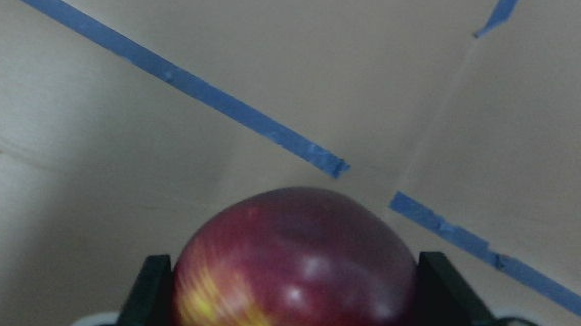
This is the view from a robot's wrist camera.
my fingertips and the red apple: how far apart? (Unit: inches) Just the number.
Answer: 1.0
